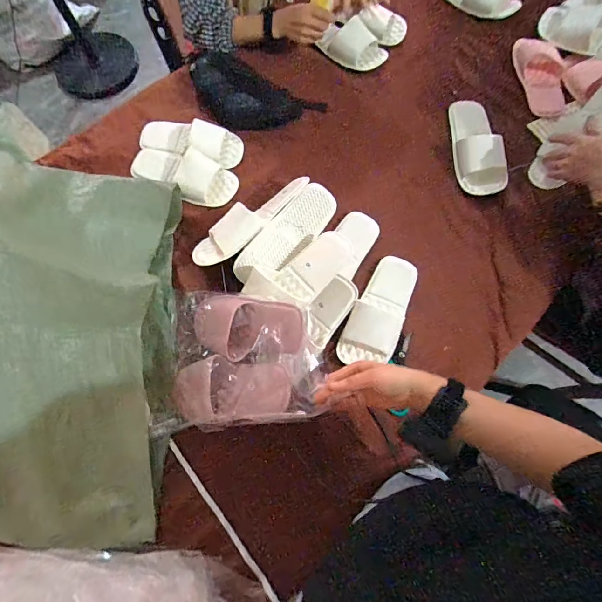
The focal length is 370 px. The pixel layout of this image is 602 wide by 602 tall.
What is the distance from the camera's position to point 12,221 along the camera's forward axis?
1.709 feet

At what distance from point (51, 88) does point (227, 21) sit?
152.8 centimetres

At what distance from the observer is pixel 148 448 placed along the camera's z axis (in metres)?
0.60

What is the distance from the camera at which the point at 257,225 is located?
68.5cm

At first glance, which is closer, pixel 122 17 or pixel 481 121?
pixel 481 121

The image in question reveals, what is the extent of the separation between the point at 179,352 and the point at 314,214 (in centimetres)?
36.4

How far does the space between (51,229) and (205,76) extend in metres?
0.53

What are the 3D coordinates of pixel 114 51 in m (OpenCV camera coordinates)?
(-0.947, -1.271, 1.861)

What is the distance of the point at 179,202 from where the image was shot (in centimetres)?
74.9

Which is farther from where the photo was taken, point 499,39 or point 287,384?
point 499,39

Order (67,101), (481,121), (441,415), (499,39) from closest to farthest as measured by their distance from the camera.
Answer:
1. (441,415)
2. (481,121)
3. (499,39)
4. (67,101)

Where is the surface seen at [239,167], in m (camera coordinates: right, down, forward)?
(-0.136, -0.295, 0.809)

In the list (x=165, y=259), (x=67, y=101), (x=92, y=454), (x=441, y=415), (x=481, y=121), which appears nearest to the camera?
(x=441, y=415)

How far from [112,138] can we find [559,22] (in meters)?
1.08

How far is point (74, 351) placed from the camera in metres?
0.55

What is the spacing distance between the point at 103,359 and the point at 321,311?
1.210 ft

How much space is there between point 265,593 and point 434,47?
116.0 cm

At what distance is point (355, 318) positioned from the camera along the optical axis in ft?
2.17

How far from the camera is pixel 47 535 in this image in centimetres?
52.5

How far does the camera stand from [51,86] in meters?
1.85

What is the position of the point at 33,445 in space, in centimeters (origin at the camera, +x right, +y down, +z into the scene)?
(-38.6, 20.8, 52.8)

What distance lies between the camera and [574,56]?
0.82m

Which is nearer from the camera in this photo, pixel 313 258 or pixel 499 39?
pixel 313 258
